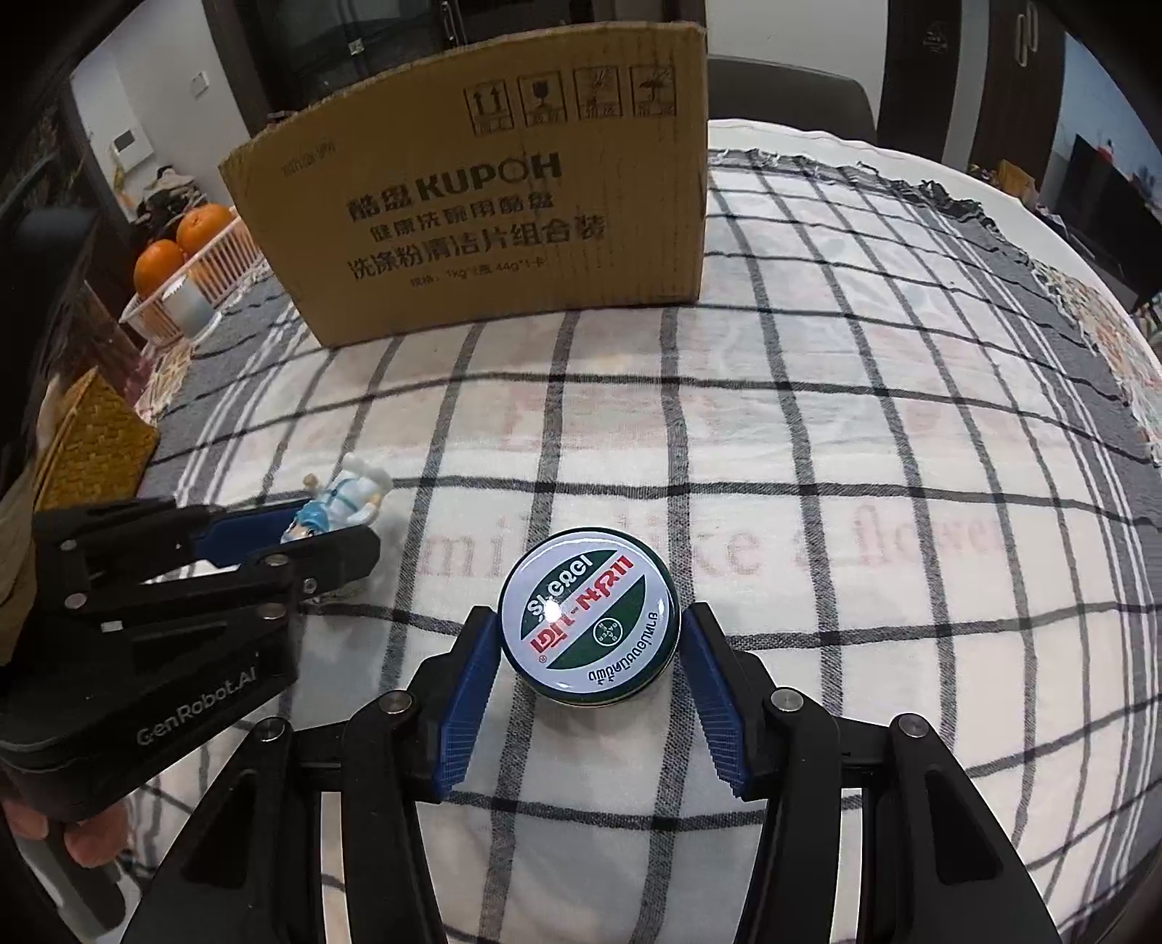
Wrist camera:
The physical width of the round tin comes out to 45 mm.
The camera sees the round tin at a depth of 107 mm.
